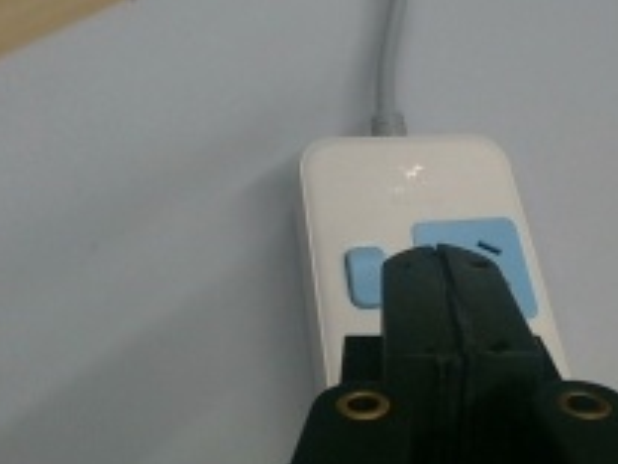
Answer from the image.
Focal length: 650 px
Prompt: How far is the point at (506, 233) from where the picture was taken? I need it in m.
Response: ~0.20 metres

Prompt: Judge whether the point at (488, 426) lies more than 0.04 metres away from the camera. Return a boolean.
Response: true

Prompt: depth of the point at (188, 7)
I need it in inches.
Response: ~10 inches

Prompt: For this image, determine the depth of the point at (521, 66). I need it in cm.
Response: ~27 centimetres

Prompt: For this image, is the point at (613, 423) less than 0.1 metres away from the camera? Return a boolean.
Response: true

